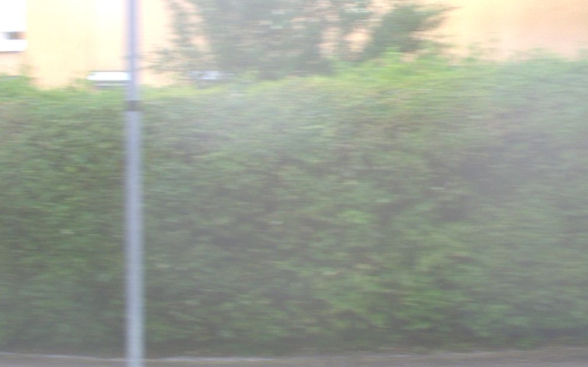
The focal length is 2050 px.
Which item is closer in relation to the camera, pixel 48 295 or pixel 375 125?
pixel 375 125

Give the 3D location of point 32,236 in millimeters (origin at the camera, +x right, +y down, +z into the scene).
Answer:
(-2283, 459, 17917)

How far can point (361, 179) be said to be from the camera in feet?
50.9

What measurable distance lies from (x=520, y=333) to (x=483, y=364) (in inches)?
23.7

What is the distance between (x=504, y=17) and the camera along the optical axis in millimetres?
22593

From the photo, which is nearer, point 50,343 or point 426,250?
point 426,250

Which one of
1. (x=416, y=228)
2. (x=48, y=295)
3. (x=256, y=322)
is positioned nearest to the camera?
(x=416, y=228)

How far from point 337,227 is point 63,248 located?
10.3 feet

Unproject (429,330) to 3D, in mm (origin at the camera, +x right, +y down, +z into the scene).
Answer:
(1027, 1106, 15506)

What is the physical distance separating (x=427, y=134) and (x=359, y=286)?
1.27 meters

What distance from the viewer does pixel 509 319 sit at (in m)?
15.2

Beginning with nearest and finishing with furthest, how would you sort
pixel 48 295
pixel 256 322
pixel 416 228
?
pixel 416 228
pixel 256 322
pixel 48 295

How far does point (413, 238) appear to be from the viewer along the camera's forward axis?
15.4 metres

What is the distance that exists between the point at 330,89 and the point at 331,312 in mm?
1760

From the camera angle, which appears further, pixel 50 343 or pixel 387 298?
pixel 50 343

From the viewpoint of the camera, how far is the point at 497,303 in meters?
15.4

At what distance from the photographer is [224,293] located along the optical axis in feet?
53.5

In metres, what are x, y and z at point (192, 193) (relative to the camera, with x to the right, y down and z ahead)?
(-0.81, 0.08, 16.36)

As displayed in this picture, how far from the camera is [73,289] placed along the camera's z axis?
17.5 metres

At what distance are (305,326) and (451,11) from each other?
8.14 metres

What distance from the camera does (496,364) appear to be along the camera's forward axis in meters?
14.9

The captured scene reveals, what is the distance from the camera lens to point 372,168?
15.3m

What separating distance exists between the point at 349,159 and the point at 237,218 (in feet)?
3.90
